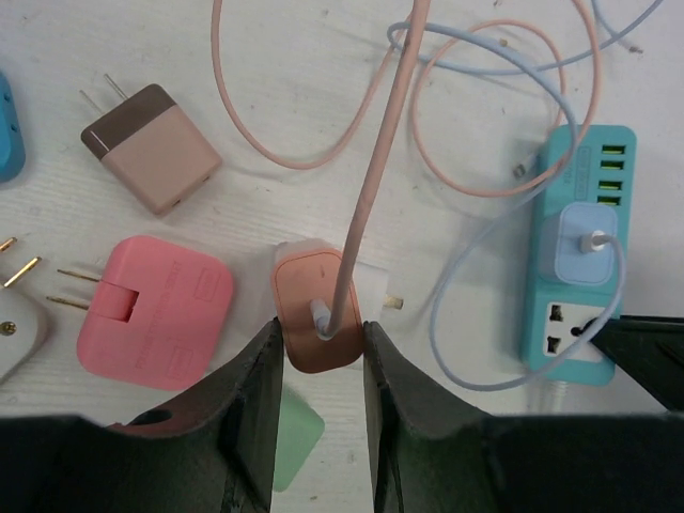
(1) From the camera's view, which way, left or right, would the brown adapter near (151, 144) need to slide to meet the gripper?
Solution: right
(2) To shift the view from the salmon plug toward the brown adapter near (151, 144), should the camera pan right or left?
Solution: left
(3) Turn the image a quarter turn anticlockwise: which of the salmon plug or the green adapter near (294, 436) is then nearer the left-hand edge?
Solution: the salmon plug
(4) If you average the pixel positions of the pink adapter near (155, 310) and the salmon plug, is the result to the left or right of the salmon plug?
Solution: left
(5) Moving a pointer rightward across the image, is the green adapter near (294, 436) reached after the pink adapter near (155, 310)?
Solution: yes
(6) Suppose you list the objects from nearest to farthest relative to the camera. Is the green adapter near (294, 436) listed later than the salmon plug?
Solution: yes
